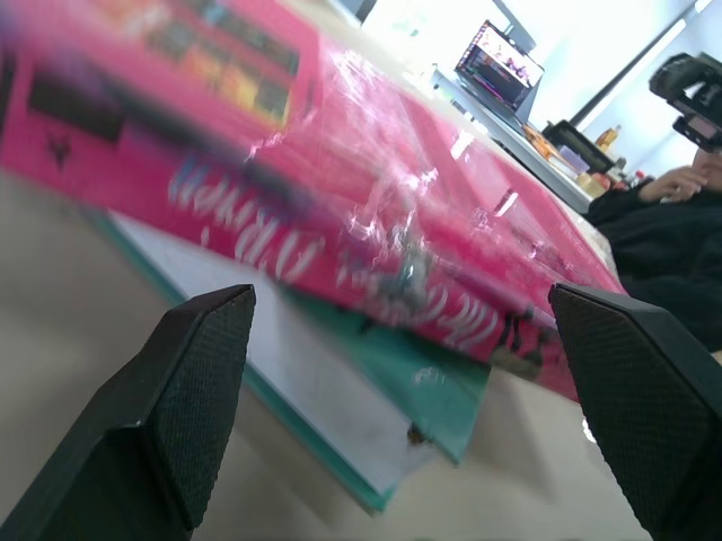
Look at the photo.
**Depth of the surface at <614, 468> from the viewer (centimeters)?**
Approximately 7.7 cm.

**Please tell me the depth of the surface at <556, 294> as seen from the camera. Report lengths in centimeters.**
Approximately 10.6 cm.

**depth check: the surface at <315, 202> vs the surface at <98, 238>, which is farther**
The surface at <98, 238>.

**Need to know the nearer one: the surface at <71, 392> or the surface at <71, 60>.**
The surface at <71, 60>.

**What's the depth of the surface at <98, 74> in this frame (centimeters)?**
Approximately 7.7 cm.

